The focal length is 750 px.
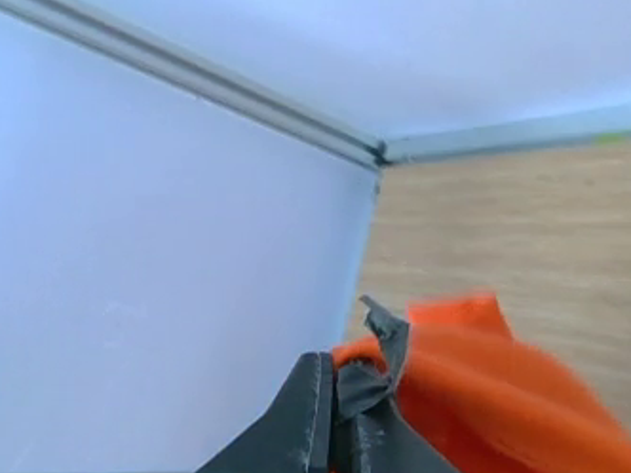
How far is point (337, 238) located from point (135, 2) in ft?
1.074

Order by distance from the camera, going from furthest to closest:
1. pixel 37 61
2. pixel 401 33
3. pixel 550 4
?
pixel 37 61 → pixel 401 33 → pixel 550 4

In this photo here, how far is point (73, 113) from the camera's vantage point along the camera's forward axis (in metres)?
0.690

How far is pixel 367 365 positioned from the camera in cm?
13.7

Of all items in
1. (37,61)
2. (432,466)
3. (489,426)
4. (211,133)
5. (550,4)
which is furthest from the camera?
(211,133)

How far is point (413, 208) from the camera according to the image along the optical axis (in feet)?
2.373

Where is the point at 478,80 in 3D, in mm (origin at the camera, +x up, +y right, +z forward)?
(124, 130, 597)

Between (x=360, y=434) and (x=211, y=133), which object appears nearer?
(x=360, y=434)

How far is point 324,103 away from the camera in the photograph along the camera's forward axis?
76.1 centimetres

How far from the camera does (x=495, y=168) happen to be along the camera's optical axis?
0.644m

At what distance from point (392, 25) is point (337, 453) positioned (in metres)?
0.487

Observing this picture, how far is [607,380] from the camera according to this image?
491mm

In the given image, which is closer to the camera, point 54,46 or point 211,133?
point 54,46

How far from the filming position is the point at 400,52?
587 mm

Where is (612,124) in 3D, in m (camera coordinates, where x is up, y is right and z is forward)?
(0.084, 0.223, 0.553)

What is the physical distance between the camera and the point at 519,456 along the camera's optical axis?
13.8 cm

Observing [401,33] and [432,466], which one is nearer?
[432,466]

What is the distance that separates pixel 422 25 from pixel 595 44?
4.71 inches

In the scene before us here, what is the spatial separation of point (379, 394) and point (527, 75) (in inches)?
19.15

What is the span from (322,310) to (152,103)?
0.282 m

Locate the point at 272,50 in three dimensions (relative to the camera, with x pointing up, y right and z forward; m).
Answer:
(0.160, -0.036, 0.657)

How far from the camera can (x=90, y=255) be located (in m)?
0.697

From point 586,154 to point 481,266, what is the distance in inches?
4.93
